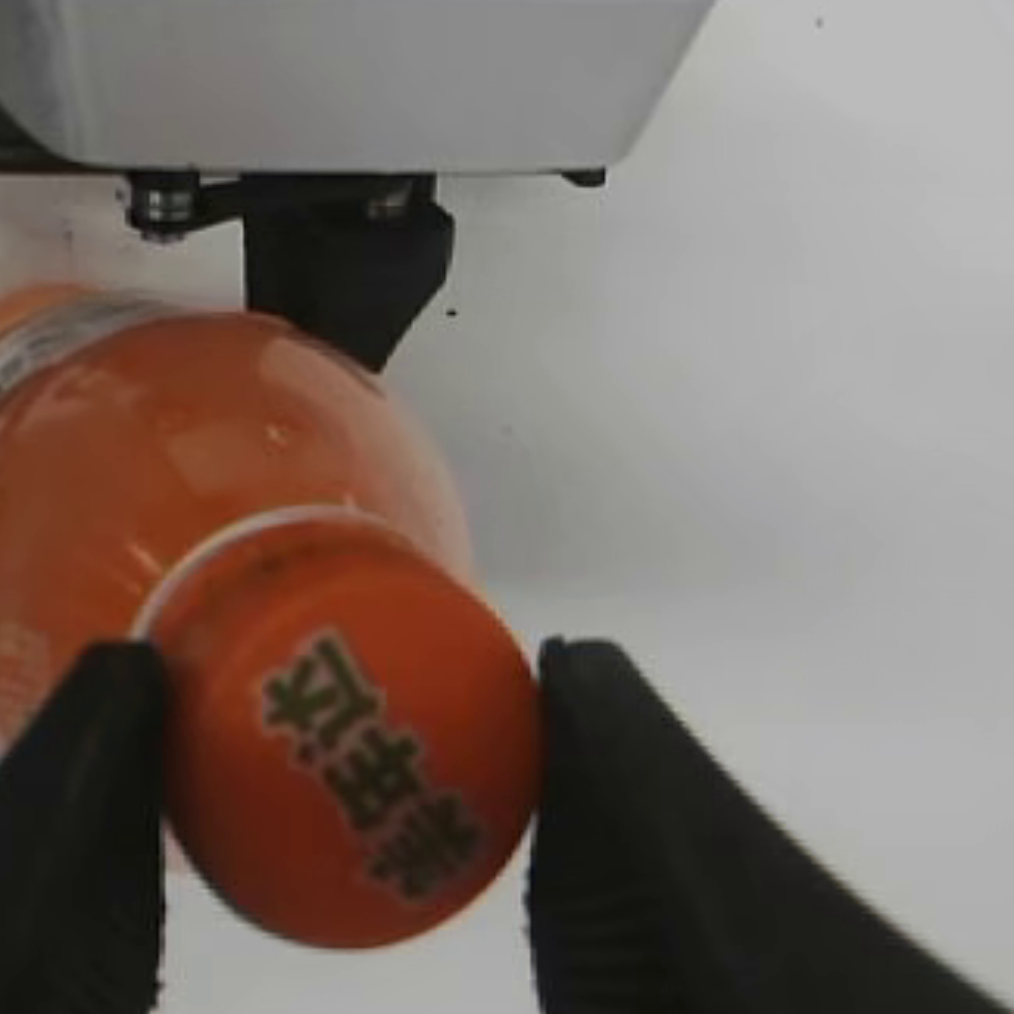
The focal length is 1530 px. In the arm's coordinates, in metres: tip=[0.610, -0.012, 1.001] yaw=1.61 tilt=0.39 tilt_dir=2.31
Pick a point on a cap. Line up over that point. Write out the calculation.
Cap: pixel (357, 762)
Where the gripper would land: (354, 770)
Gap right in the picture ≈ -0.004 m
Gap up in the picture ≈ 0.005 m
Picture right, in the arm's axes = (cos(yaw), sin(yaw)) = (cos(1.61), sin(1.61)) = (-0.039, 0.999)
Picture up, in the arm's axes = (-sin(yaw), cos(yaw)) = (-0.999, -0.039)
Move = gap right * picture right + gap up * picture up = -0.004 * (-0.039, 0.999) + 0.005 * (-0.999, -0.039) = (-0.005, -0.004) m
Goal = tip + move = (0.610, -0.012) + (-0.005, -0.004) = (0.605, -0.016) m
Length of the move = sqrt((-0.005)^2 + (-0.004)^2) = 0.006 m
Lined up before the move (within 0.02 m)? 0.006 < 0.02, so yes
